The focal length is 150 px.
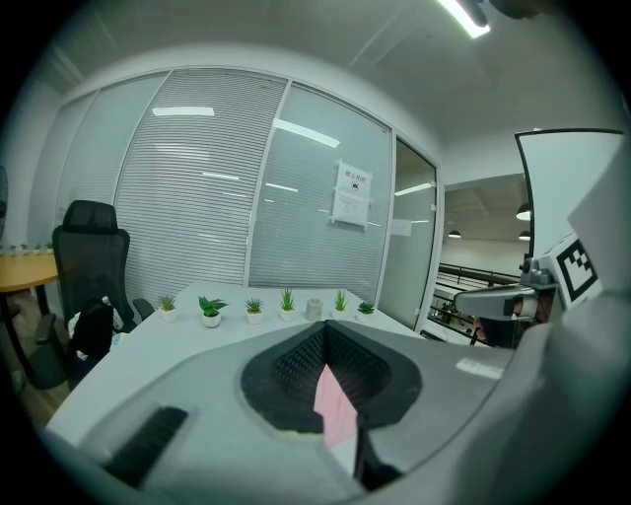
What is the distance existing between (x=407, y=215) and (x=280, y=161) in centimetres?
142.8

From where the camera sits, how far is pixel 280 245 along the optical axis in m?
0.96

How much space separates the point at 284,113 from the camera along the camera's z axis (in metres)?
0.86

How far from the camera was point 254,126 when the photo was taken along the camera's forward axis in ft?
2.62

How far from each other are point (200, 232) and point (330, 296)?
89.5cm

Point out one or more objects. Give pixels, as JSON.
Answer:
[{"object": "pink shirt", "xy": [335, 404]}]

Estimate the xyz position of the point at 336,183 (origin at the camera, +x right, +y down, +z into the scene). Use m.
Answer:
(0.120, -0.489, 1.056)

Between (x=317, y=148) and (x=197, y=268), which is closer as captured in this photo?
(x=197, y=268)

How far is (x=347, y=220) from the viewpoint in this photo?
1116mm

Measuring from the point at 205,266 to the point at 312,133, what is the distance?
1187mm

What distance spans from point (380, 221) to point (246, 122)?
4.251ft

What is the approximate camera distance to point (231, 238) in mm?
831

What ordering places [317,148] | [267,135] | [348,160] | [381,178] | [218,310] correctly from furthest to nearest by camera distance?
[381,178]
[348,160]
[317,148]
[267,135]
[218,310]

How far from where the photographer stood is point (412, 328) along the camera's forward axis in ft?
5.80

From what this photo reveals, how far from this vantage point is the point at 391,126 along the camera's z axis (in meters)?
1.22

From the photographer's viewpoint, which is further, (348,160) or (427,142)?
(427,142)

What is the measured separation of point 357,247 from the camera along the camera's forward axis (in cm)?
118.9

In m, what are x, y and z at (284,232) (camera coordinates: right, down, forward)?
(-0.238, -0.112, 0.960)
